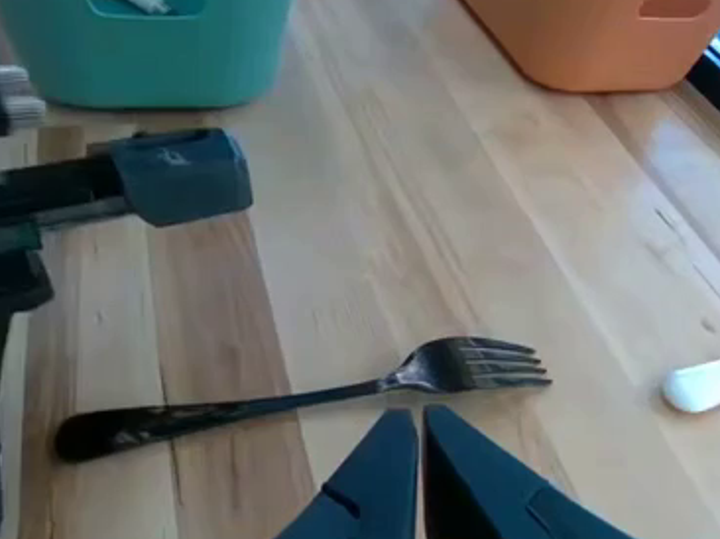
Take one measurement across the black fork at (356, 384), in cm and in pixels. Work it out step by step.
Actual size: about 17.6 cm
Endpoints: (56, 434), (537, 355)
Size in pixels = sqrt((537 - 56)^2 + (434 - 355)^2) = 487 px
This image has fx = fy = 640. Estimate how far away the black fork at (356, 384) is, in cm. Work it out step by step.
Distance from the camera = focal length * actual size / size in pixels = 640 * 17.6 / 487 = 23.1 cm
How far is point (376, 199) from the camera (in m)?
0.302
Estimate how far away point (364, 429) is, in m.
0.222
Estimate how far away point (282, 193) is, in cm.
29.5
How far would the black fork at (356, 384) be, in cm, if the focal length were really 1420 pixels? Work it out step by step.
Distance from the camera = focal length * actual size / size in pixels = 1420 * 17.6 / 487 = 51.3 cm
